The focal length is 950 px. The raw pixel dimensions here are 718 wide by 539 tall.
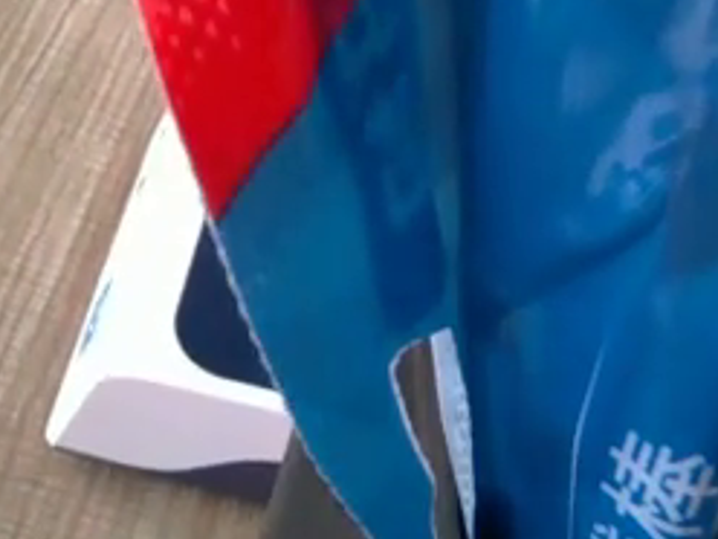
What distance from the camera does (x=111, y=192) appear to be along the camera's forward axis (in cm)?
24.1

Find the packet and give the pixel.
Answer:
[621, 169]

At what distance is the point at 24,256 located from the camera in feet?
0.738

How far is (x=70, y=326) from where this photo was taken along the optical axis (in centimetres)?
22.1

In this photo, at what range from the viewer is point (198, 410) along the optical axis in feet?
0.604

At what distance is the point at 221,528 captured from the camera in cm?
21.5

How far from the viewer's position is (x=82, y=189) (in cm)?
23.9

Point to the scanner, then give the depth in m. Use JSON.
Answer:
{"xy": [175, 372], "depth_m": 0.176}

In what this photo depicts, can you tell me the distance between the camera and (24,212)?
230mm

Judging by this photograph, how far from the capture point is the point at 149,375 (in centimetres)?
17.6

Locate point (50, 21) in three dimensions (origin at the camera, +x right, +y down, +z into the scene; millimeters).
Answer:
(-83, -67, 258)

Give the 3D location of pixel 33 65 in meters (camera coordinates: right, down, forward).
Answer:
(-0.085, -0.054, 0.250)
